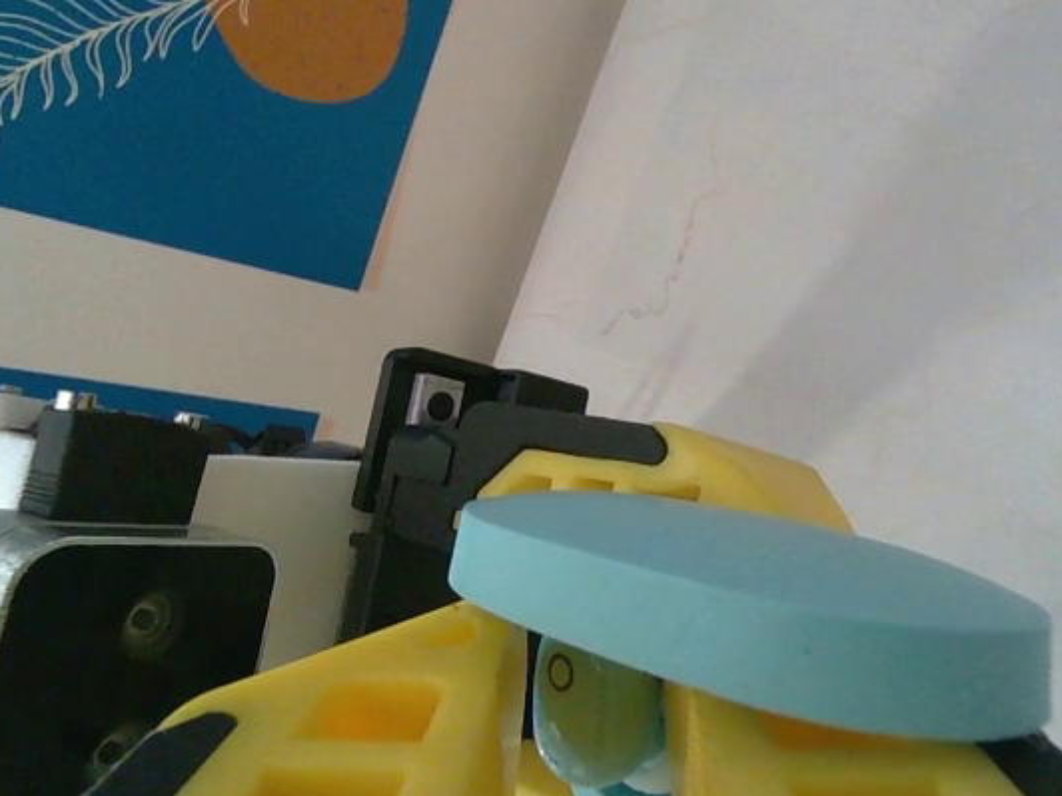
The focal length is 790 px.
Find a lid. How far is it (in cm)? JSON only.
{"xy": [749, 611], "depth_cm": 5.9}
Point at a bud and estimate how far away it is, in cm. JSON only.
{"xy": [573, 711], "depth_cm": 8.5}
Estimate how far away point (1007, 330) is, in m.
0.366
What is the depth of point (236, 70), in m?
0.606
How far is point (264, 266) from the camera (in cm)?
66.6
